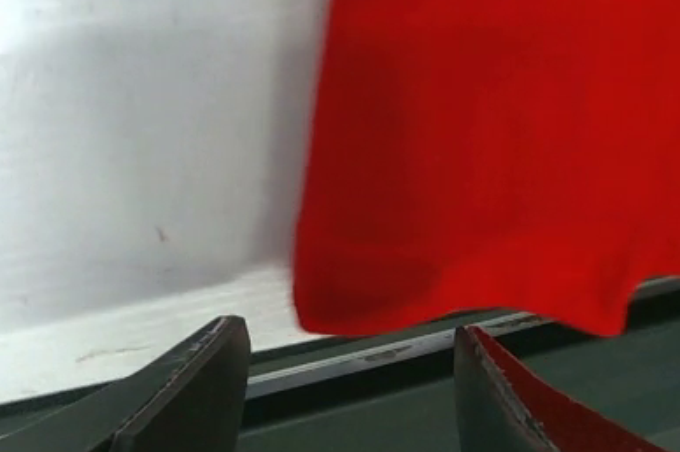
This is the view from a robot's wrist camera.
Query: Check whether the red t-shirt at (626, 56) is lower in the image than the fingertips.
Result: No.
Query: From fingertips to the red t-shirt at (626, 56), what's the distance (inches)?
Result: About 3.5 in.
